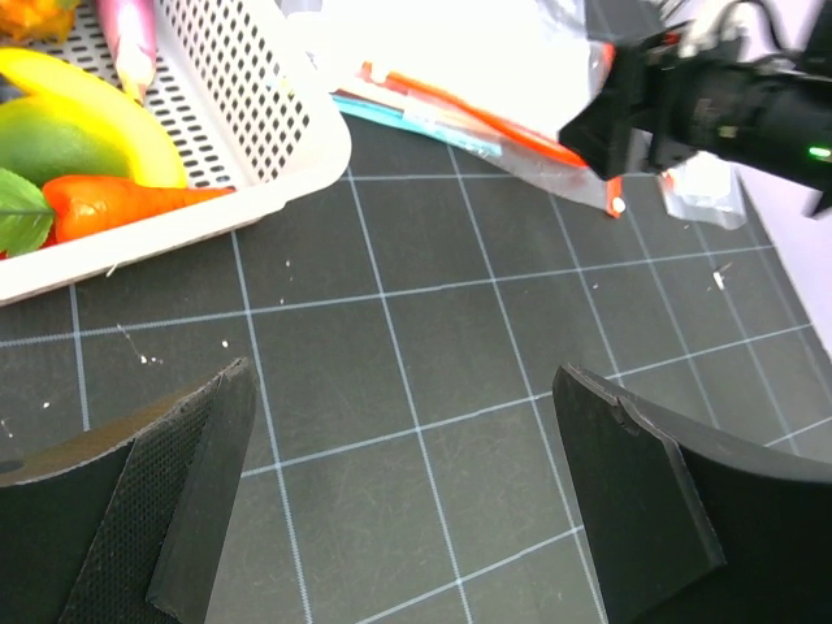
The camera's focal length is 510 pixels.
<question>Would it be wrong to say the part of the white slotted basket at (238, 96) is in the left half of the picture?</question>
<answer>no</answer>
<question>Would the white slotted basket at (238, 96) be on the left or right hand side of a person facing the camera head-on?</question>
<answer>right</answer>
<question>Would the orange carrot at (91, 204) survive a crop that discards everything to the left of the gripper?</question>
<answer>no</answer>
